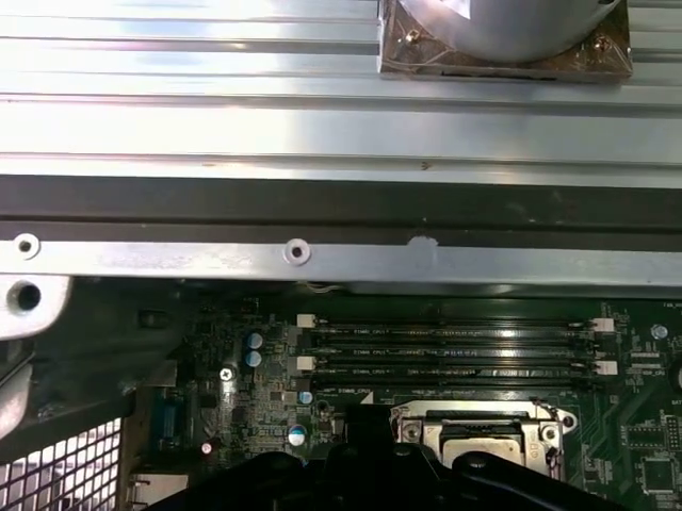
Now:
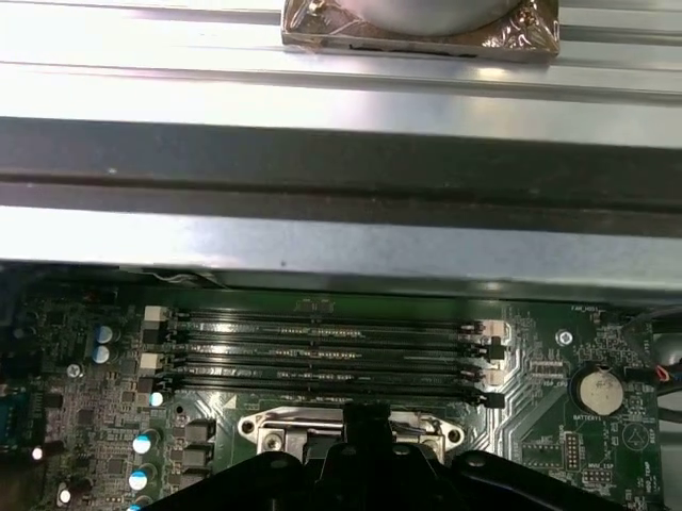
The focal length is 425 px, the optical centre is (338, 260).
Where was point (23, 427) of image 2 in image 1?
[185, 426]
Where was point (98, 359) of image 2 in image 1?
[251, 363]
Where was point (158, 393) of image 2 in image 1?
[308, 391]
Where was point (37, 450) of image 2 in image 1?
[206, 446]
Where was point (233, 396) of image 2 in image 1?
[370, 392]
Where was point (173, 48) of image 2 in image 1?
[281, 78]
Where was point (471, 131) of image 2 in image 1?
[555, 148]
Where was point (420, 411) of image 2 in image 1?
[537, 400]
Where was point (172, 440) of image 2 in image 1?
[317, 433]
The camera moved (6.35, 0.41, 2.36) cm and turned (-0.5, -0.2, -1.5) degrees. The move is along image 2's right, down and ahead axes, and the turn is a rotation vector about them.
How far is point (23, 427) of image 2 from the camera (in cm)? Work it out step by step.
Match in image 1: (185, 426)
Lens distortion: small
With the camera's turn undone = (185, 426) rotated by (0.5, 0.2, 1.5) degrees = (183, 418)
Shift in x = 183 − 23 = 160 px
Pixels from centre = 183 − 338 = -155 px
Depth = (focal length × move right − pixels from centre × move ahead) ÷ shift = (425 × 6.35 − (-155) × 2.36) ÷ 160 = (2698.75 − (-365.8)) ÷ 160 = 3064.55 ÷ 160 = 19.2 cm
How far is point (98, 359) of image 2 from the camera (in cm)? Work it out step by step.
Match in image 1: (251, 363)
Lens distortion: small
With the camera's turn undone = (251, 363) rotated by (0.5, 0.2, 1.5) degrees = (250, 357)
Shift in x = 250 − 98 = 152 px
Pixels from centre = 250 − 338 = -88 px
Depth = (focal length × move right − pixels from centre × move ahead) ÷ shift = (425 × 6.35 − (-88) × 2.36) ÷ 152 = (2698.75 − (-207.68)) ÷ 152 = 2906.43 ÷ 152 = 19.1 cm
